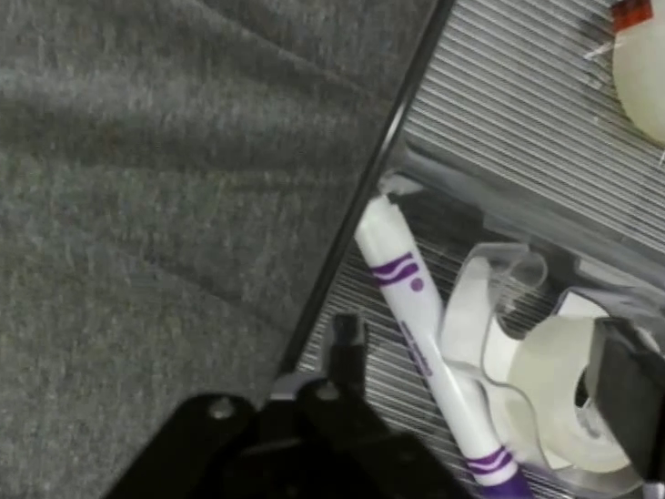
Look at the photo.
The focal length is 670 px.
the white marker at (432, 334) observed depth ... 20cm
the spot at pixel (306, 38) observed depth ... 20cm
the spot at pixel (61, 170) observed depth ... 20cm
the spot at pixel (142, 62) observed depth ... 20cm
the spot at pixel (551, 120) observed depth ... 21cm
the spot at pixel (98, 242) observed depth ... 20cm
